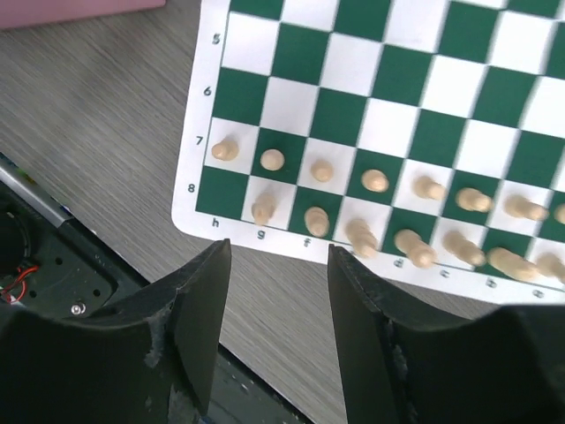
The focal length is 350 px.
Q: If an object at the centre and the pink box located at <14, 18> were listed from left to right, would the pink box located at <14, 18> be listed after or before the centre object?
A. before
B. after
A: A. before
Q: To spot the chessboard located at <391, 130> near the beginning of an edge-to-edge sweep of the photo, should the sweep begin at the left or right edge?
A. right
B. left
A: A. right
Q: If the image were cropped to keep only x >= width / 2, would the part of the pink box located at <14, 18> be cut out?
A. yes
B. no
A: A. yes
